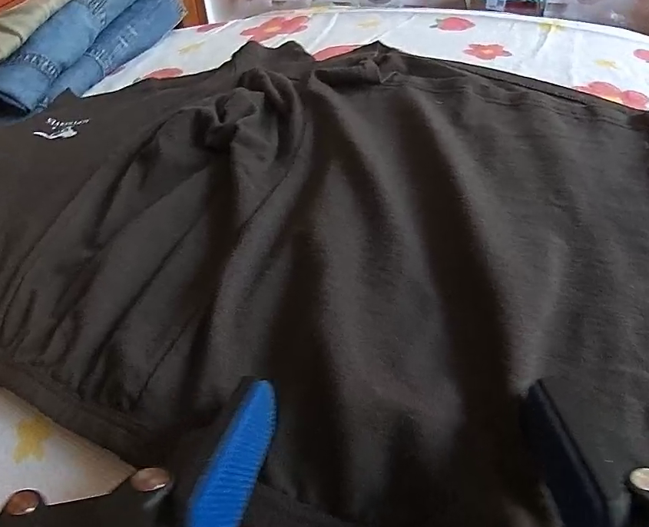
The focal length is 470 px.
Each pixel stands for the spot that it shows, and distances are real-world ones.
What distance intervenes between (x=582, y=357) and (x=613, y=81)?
24.6 cm

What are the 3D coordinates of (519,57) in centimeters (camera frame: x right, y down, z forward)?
(13.8, -15.3, 32.2)

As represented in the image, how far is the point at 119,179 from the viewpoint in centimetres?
24.6

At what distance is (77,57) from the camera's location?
1.217 feet

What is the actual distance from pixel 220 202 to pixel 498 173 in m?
0.124

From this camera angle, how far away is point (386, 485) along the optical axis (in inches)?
4.75

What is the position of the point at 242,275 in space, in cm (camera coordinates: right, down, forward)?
(-3.1, 0.4, 18.4)

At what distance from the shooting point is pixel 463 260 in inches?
6.78

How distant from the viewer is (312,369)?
15.1 centimetres

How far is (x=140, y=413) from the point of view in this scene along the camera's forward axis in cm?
15.0

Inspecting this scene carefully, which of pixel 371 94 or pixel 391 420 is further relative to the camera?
pixel 371 94

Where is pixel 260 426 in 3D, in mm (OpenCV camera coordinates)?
(-16, 38, 112)

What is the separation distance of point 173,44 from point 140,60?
0.041 m

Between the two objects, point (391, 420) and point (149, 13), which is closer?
point (391, 420)

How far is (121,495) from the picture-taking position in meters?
0.076

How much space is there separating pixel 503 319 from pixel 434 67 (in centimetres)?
20.3

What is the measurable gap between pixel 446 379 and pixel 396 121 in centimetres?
15.0

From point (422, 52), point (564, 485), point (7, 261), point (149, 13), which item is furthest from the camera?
point (149, 13)

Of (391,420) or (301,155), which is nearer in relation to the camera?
(391,420)

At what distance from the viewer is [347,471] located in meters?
0.126

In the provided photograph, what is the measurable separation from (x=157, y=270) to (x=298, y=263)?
6.1cm

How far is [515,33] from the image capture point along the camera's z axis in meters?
0.361

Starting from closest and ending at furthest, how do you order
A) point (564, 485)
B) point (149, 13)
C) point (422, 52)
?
point (564, 485)
point (422, 52)
point (149, 13)
